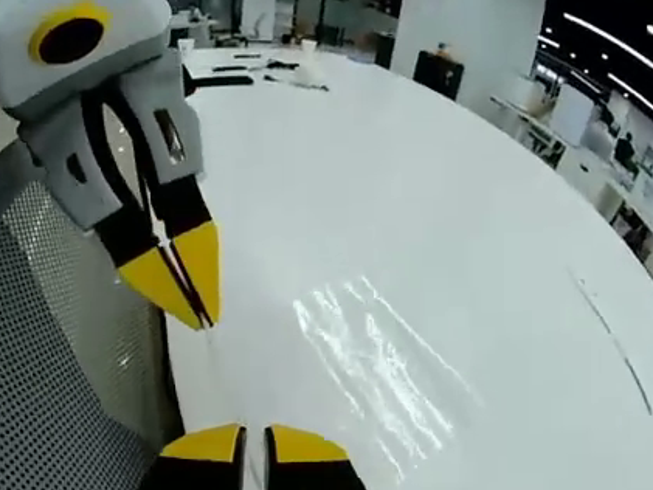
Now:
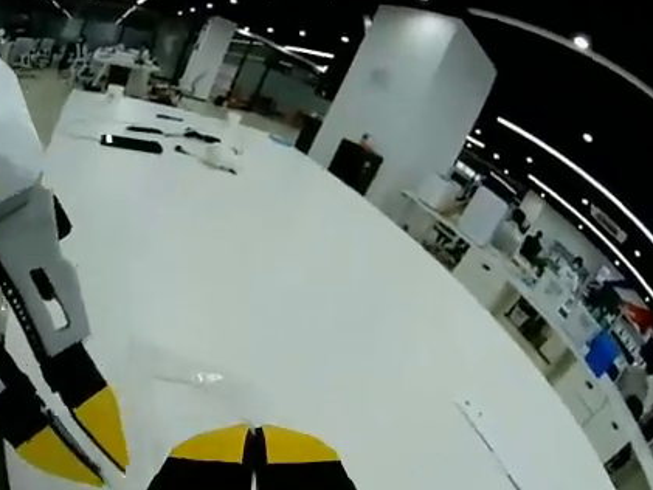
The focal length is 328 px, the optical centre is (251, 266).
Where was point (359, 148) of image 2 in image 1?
[437, 58]
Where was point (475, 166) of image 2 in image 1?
[555, 68]
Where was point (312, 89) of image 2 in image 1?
[374, 9]
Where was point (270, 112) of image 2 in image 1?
[339, 41]
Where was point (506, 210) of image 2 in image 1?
[593, 109]
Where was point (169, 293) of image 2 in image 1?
[298, 185]
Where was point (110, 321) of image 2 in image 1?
[250, 212]
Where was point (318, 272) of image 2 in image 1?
[427, 162]
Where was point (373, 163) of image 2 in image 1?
[455, 72]
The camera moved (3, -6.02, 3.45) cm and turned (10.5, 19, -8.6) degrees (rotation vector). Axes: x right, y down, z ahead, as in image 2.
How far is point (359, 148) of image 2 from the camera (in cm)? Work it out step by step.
In image 1: (437, 58)
Lens distortion: too large to triangulate
Depth ≈ 240.3 cm
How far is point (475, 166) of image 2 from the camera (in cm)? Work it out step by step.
In image 1: (555, 68)
Lens distortion: too large to triangulate
Depth ≈ 424.6 cm
